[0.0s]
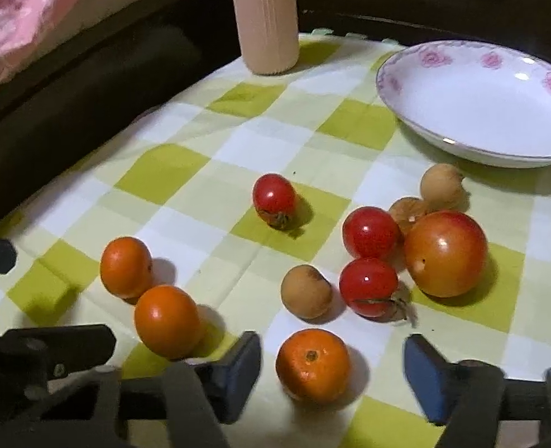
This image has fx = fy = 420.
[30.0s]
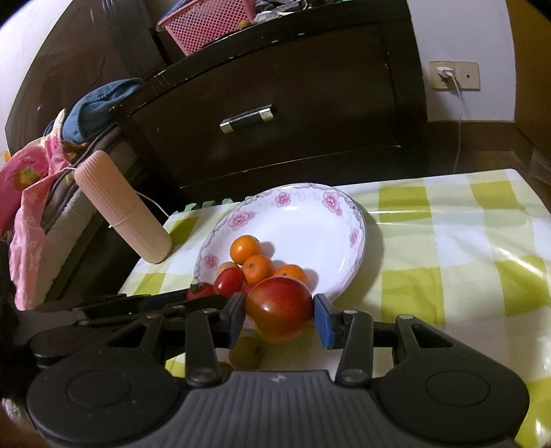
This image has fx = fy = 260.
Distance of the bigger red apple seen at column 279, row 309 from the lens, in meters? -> 0.128 metres.
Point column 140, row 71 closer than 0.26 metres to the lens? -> No.
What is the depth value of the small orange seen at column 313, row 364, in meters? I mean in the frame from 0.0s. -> 0.162 metres.
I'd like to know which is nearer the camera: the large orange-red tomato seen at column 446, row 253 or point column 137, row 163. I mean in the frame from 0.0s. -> The large orange-red tomato seen at column 446, row 253.
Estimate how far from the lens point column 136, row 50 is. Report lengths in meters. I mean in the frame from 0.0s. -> 0.408 metres.
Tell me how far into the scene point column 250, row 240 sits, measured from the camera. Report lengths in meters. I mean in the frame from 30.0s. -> 0.266 metres.
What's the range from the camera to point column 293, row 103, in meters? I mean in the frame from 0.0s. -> 0.348 metres.
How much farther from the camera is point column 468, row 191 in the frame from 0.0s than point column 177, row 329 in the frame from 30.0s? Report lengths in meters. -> 0.163 metres.
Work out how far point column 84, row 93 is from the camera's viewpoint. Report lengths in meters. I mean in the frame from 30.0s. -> 0.588 metres.
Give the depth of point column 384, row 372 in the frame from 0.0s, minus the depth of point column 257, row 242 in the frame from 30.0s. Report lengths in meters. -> -0.093 metres.
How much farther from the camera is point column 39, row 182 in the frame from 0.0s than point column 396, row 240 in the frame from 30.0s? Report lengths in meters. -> 0.108 metres.
